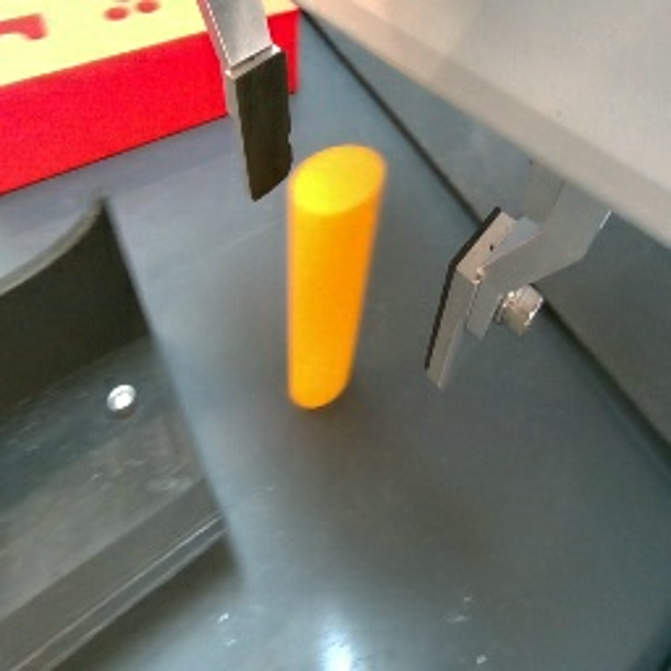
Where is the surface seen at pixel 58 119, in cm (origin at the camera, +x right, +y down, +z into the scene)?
(-16.7, -10.1, 25.1)

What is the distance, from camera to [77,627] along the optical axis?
12.9cm

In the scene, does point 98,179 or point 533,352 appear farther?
point 98,179

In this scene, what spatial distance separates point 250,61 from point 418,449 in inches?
5.89

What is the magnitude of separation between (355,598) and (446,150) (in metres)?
0.23

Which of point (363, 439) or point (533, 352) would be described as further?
point (533, 352)

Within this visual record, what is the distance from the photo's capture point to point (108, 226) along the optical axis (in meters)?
0.17

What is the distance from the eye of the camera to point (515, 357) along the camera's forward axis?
0.766 feet

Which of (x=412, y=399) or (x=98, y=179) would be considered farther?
(x=98, y=179)

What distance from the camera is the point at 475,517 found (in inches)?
7.55

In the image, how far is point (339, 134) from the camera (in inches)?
12.25

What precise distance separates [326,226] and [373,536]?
0.11 metres

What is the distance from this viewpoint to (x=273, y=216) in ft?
0.88

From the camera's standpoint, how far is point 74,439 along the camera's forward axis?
18.6 cm

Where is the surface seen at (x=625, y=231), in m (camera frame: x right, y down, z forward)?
(0.163, -0.043, 0.221)

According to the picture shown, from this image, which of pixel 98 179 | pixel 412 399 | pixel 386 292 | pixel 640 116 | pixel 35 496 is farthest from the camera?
pixel 98 179

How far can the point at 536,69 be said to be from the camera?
61 mm

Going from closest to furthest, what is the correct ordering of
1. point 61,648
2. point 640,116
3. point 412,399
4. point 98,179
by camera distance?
point 640,116, point 61,648, point 412,399, point 98,179

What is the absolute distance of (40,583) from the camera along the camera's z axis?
0.526 ft

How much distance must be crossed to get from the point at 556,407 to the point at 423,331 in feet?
0.26

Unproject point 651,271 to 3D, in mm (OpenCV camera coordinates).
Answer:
(170, -25, 213)

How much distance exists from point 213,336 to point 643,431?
0.23 meters

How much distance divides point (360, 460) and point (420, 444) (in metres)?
0.03
